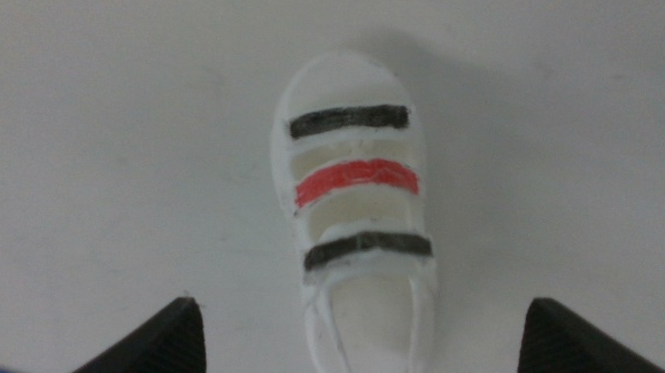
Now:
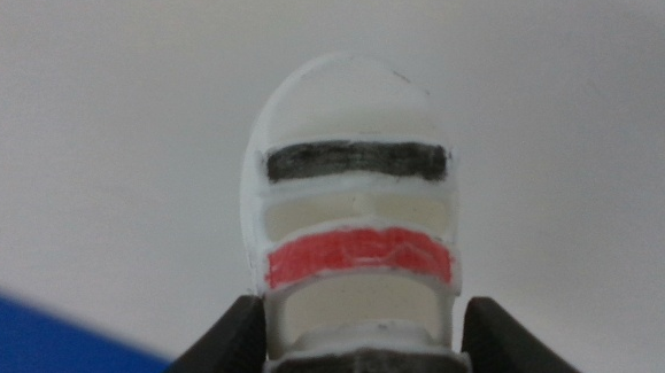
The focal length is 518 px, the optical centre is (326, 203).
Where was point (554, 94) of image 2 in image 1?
[396, 44]
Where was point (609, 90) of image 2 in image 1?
[454, 32]
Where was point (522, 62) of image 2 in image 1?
[359, 13]
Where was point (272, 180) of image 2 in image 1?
moved
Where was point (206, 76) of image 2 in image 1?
[29, 62]
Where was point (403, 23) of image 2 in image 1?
out of view
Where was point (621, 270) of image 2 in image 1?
[488, 219]
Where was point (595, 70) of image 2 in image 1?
[437, 13]
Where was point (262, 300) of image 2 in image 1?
on the gripper
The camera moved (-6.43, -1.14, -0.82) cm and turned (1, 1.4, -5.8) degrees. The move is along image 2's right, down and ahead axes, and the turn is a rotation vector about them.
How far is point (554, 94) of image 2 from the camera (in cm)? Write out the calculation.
Match in image 1: (396, 44)
Lens distortion: small
With the camera's turn undone = (396, 44) rotated by (-1, -1.4, 5.8) degrees = (398, 62)
Parallax in x = 398 − 554 = -156 px
Pixels from centre = 398 − 326 = 72 px
Depth = (focal length × move right − pixels from centre × move ahead) ÷ parallax = (518 × (-6.43) − 72 × (-0.82)) ÷ (-156) = (-3330.74 − (-59.04)) ÷ (-156) = -3271.7 ÷ (-156) = 21.0 cm
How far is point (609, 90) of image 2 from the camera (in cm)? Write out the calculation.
Match in image 1: (454, 32)
Lens distortion: small
With the camera's turn undone = (454, 32) rotated by (-1, -1.4, 5.8) degrees = (456, 56)
Parallax in x = 456 − 609 = -153 px
Pixels from centre = 456 − 326 = 130 px
Depth = (focal length × move right − pixels from centre × move ahead) ÷ parallax = (518 × (-6.43) − 130 × (-0.82)) ÷ (-153) = (-3330.74 − (-106.6)) ÷ (-153) = -3224.14 ÷ (-153) = 21.1 cm
